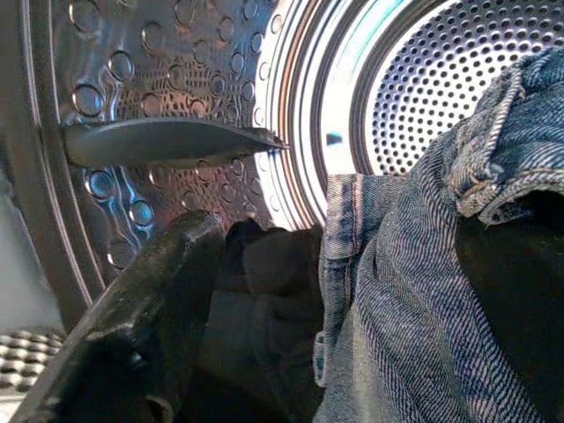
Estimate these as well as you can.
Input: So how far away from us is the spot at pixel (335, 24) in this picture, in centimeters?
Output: Roughly 47.0 centimeters from the viewpoint.
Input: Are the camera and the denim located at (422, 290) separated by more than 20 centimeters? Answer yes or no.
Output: no
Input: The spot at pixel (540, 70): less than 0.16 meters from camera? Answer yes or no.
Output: yes
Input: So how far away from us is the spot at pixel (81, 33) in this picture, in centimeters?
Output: I'd say 24.3 centimeters.
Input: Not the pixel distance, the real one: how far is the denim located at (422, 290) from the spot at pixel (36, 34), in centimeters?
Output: Roughly 25.3 centimeters in a straight line.
